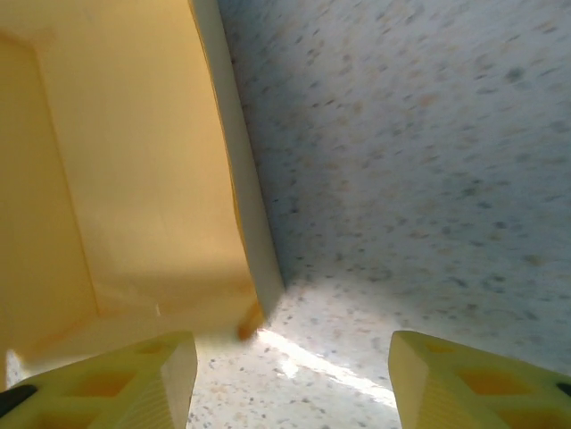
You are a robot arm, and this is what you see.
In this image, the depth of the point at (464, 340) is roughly 0.12 meters.
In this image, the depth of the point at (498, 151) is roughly 0.11 meters.
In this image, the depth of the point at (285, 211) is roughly 0.14 meters.
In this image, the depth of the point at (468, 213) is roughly 0.12 meters.
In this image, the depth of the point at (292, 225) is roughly 0.14 meters.
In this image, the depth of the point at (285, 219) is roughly 0.14 meters.
